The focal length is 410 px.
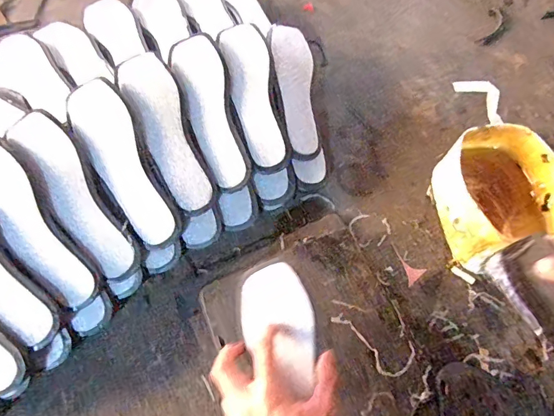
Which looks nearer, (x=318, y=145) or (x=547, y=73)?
(x=318, y=145)

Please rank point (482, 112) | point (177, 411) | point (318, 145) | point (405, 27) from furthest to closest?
1. point (405, 27)
2. point (482, 112)
3. point (318, 145)
4. point (177, 411)

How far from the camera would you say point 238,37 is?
0.657 metres

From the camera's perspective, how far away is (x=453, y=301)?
2.026 ft

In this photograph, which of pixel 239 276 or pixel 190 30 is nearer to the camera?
pixel 239 276

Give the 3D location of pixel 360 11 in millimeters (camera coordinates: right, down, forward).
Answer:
(173, -408, 855)

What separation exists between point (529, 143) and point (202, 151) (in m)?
0.475

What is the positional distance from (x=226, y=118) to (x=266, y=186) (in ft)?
0.381

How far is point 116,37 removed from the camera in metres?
0.676

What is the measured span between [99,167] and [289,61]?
337mm

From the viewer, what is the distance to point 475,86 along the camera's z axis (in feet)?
2.554

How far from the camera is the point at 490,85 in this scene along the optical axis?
2.532 ft

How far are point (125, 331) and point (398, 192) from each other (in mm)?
471

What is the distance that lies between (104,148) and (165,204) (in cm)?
11.2

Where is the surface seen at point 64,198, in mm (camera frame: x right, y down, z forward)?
(-278, -13, 538)

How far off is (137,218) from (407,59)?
1.968 feet

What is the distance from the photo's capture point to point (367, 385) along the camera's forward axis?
537 mm

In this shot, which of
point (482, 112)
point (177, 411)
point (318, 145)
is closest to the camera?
point (177, 411)

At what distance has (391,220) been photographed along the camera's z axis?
66.4 centimetres

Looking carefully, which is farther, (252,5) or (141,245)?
(252,5)

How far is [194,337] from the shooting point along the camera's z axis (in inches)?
22.33

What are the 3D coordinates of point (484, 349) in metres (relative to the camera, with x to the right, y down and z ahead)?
(0.297, 0.202, 0.588)

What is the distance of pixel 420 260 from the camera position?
639mm
